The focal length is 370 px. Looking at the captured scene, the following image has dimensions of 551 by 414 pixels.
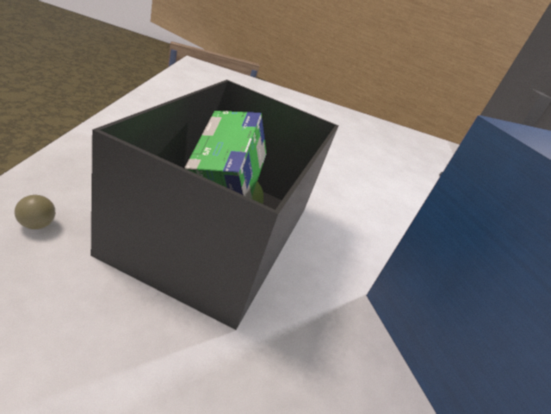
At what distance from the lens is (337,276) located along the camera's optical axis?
549mm

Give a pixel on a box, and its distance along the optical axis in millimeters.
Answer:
[231, 151], 459 millimeters

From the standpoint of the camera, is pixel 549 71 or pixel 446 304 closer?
pixel 446 304

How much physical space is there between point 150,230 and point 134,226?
2.0cm

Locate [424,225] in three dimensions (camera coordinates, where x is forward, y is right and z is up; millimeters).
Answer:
(439, 178, -22)

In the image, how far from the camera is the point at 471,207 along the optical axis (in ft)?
1.253

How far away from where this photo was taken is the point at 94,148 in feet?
1.203

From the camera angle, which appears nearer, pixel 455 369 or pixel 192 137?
pixel 455 369

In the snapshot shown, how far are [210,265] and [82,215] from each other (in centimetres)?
23.1

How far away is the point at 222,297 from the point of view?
1.326ft

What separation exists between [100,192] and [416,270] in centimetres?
37.4

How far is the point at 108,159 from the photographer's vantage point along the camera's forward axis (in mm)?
367

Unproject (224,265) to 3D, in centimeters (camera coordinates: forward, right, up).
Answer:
(38.1, -5.3, -6.0)

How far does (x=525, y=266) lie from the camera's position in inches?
12.93

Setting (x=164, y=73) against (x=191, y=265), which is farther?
(x=164, y=73)

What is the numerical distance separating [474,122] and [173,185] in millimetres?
315

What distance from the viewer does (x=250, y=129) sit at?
0.487 meters

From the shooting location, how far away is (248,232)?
13.79 inches

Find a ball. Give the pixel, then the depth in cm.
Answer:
[34, 211], 43.3 cm
